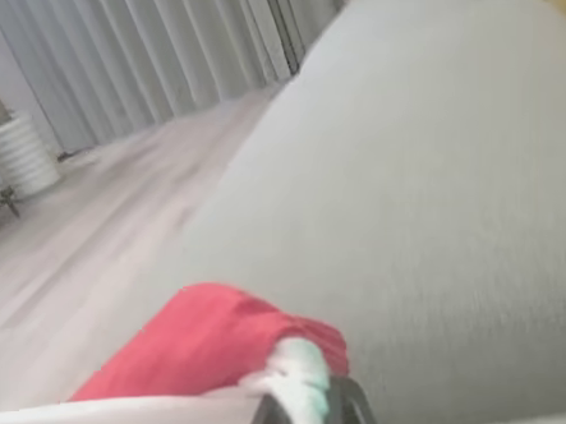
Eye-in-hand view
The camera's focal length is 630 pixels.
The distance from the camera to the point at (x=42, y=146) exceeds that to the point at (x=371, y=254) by 9.6 feet.
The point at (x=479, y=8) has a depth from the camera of 4.1 feet.
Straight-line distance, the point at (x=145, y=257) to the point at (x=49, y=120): 8.5 feet.
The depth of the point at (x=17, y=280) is 7.0 feet.
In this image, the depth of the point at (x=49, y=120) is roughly 13.6 feet.
